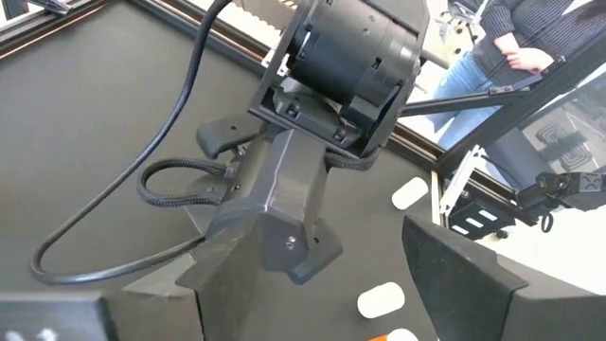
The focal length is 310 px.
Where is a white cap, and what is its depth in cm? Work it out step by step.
Location: (382, 299)
Endpoints: (375, 287), (385, 313)
Apparent span = sqrt((385 - 375)^2 + (313 - 287)^2) = 28 px
True span ≈ 3.3 cm
Distance = focal length * true span / apparent span = 310 * 3.3 / 28 = 36.5 cm
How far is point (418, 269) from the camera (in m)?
0.093
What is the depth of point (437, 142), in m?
0.709
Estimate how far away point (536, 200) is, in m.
0.681
